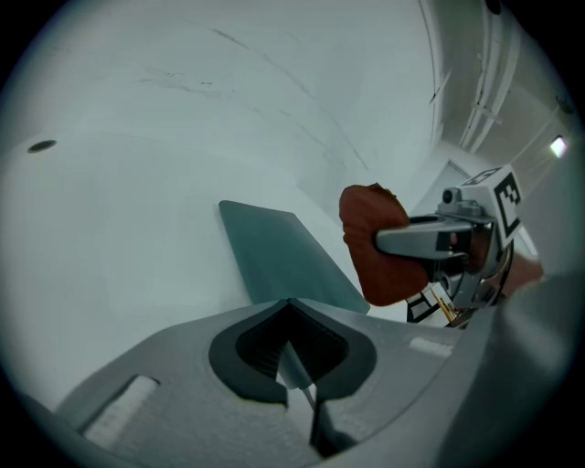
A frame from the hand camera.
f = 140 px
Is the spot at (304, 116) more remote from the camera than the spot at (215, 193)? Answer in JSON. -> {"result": true}
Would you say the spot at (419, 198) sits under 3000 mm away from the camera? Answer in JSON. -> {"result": true}
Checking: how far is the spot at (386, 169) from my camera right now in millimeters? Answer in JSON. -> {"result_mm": 983}
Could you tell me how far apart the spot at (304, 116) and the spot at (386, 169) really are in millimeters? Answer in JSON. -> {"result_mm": 968}
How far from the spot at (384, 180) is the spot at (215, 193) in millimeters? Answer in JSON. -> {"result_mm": 1399}
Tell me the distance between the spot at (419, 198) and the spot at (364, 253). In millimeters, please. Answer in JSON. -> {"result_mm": 2523}
